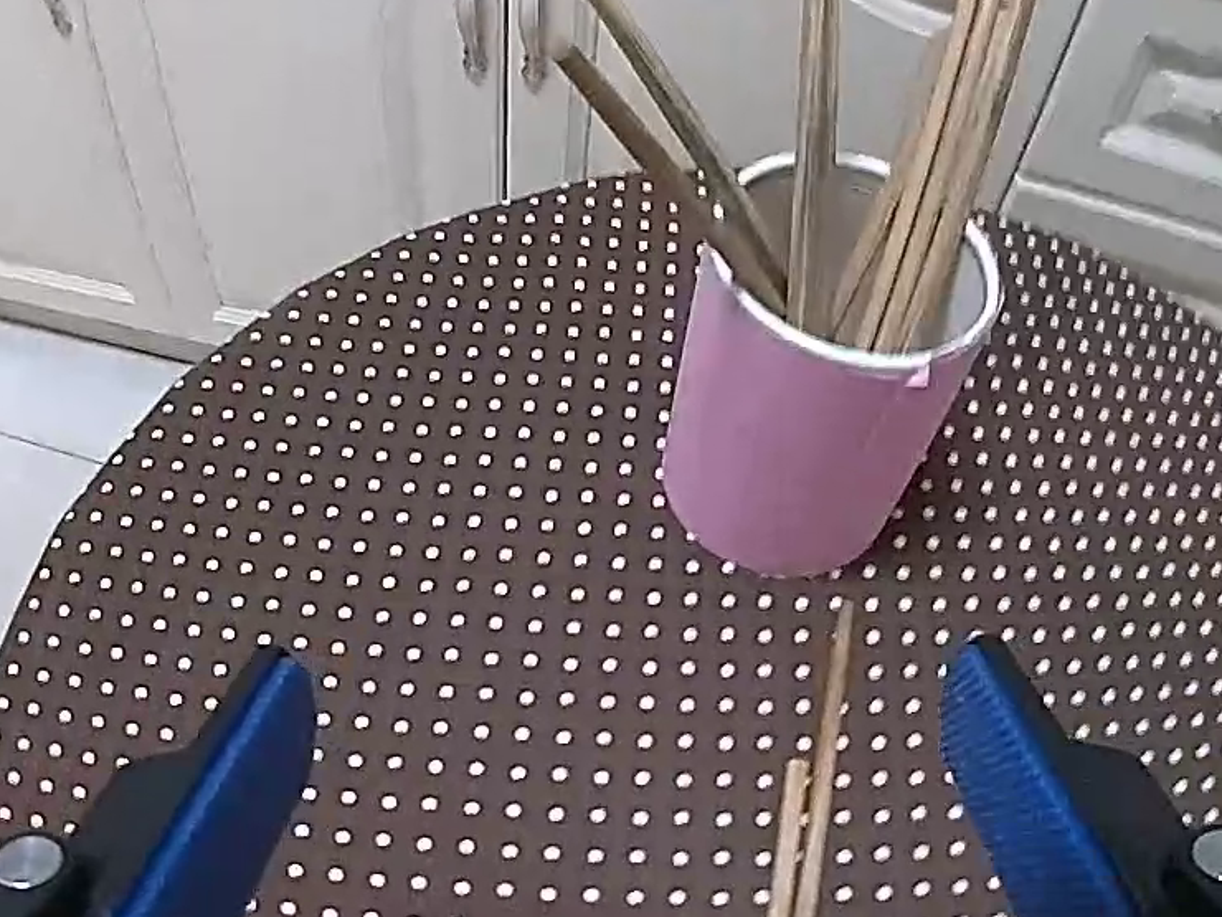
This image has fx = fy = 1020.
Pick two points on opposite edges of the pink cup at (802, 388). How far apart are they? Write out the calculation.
True size ≈ 7.6 cm
Edge pixels: (678, 365), (947, 417)
Apparent size = √((947 − 678)² + (417 − 365)²) = 274 px
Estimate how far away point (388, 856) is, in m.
0.254
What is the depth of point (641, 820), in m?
0.268
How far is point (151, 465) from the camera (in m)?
0.323
